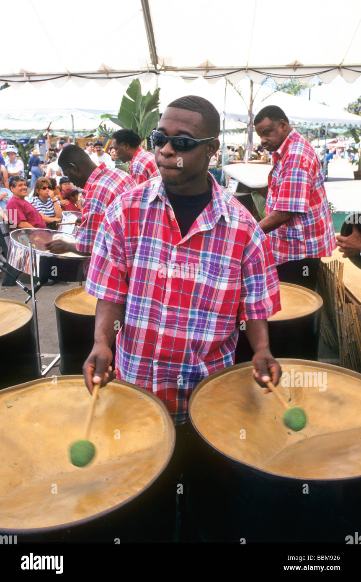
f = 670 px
Nearer to camera: the steel pan drum located at x=290, y=326, or the surface at x=82, y=165? Reply in plain English.
Answer:
That's the steel pan drum located at x=290, y=326.
Check whether the distance from the camera to the surface at x=308, y=226 is below 6m. (yes/no)
Answer:
yes
The surface at x=132, y=417: less than 4.4m from camera? (yes/no)
Answer:
yes
camera to the surface at x=328, y=242 distance pls
Use meters. Reply in plain English.
Answer:
About 3.30m from the camera.
Length of the straight line joining the surface at x=308, y=226 and the steel pan drum located at x=290, y=326 in meters? Reply in plain English.
Answer:
Just about 0.76m.
